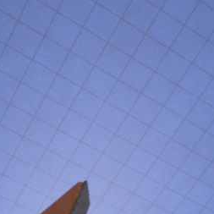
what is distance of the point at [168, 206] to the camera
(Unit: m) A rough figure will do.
0.24 m
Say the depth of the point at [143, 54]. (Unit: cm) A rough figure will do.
21 cm
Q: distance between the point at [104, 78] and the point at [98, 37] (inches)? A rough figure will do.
1 in
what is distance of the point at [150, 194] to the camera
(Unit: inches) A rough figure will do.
10 in
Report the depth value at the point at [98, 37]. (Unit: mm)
210 mm
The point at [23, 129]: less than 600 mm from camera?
Yes
